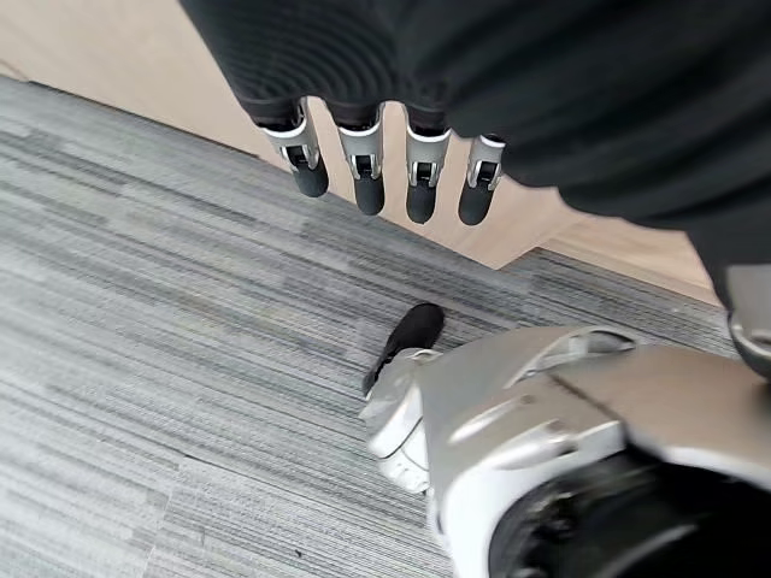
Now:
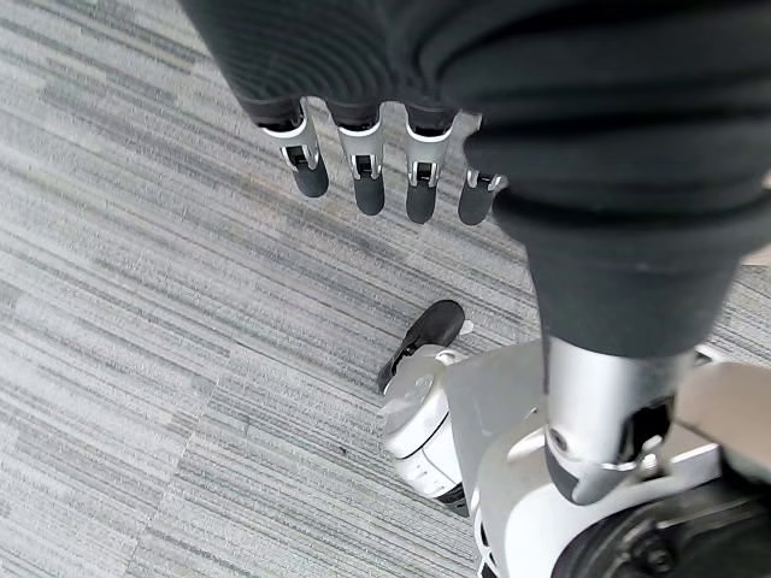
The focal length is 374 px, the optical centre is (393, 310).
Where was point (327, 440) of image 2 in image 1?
[281, 543]
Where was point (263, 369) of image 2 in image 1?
[213, 478]
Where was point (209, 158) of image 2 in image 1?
[143, 277]
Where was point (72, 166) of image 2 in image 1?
[19, 298]
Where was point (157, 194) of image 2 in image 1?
[98, 317]
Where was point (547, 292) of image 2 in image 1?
on the gripper
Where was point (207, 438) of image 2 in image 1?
[167, 551]
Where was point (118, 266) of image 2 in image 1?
[69, 390]
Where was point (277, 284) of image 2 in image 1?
[220, 393]
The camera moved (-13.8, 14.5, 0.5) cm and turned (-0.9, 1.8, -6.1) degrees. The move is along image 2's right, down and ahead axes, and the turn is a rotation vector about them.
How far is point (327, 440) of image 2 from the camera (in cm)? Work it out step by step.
In image 1: (281, 543)
Lens distortion: small
With the camera's turn undone = (281, 543) rotated by (0.9, -1.8, 6.1) degrees = (245, 524)
Parallax in y = 524 - 440 = 84 px
Pixels from centre = 524 - 310 = 214 px
Depth = (focal length * move down - pixels from centre * move ahead) / parallax = (374 * 14.5 - 214 * 0.5) / 84 = (5423 - 107) / 84 = 5316 / 84 = 63.3 cm
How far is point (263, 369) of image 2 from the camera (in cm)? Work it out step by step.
In image 1: (213, 478)
Lens distortion: small
With the camera's turn undone = (213, 478) rotated by (0.9, -1.8, 6.1) degrees = (183, 453)
Parallax in y = 453 - 369 = 84 px
Pixels from centre = 453 - 310 = 143 px
Depth = (focal length * move down - pixels from centre * move ahead) / parallax = (374 * 14.5 - 143 * 0.5) / 84 = (5423 - 71.5) / 84 = 5351.5 / 84 = 63.7 cm
